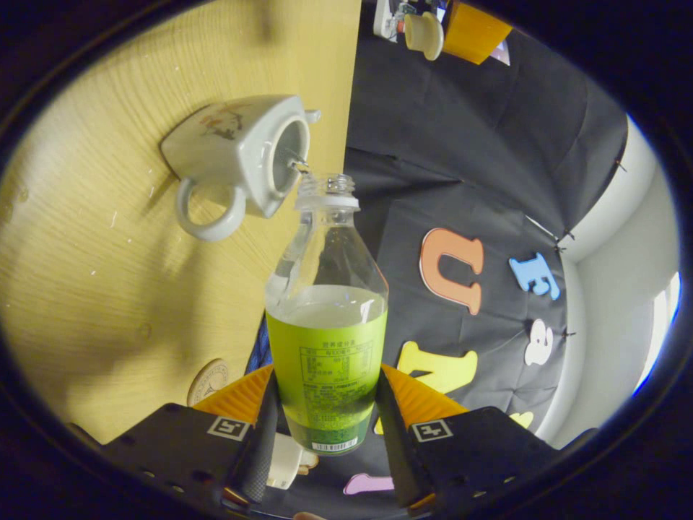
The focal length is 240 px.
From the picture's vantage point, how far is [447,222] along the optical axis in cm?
73.7

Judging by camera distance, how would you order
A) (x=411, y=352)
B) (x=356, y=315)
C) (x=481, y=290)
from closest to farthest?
(x=356, y=315) → (x=411, y=352) → (x=481, y=290)

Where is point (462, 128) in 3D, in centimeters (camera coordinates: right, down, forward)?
(42.2, -54.5, 65.4)

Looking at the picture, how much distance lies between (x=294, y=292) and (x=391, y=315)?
622mm

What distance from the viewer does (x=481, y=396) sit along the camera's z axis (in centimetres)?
57.5

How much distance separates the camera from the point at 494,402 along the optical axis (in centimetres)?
56.9

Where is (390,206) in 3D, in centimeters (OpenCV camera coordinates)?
(14.0, -19.3, 73.0)

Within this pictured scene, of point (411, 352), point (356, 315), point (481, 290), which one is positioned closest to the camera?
point (356, 315)

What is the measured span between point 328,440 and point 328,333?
3.36 inches

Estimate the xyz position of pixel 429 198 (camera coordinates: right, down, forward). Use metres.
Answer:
(0.278, -0.236, 0.734)

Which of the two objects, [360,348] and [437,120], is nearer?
[360,348]

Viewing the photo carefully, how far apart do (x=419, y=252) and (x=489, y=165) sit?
50.1 centimetres

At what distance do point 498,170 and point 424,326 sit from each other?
2.364 ft

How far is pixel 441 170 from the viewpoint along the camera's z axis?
2.416 ft

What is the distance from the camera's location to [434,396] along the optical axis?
3.51 inches

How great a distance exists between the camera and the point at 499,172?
721 mm

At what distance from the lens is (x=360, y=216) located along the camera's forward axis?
73.5 cm

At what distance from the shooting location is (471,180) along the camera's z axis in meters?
0.747

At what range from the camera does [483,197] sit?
0.742 metres

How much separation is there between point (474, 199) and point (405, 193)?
0.268 metres

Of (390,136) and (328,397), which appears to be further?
(390,136)

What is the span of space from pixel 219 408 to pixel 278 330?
0.050 m
